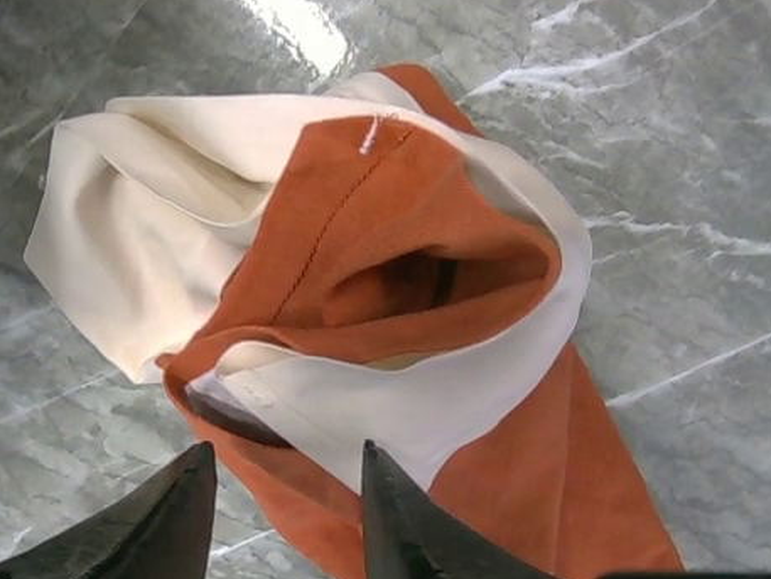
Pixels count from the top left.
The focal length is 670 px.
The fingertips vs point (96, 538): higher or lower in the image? higher
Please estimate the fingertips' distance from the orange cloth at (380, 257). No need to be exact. 0.05 meters
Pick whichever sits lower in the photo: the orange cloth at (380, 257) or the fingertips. the fingertips
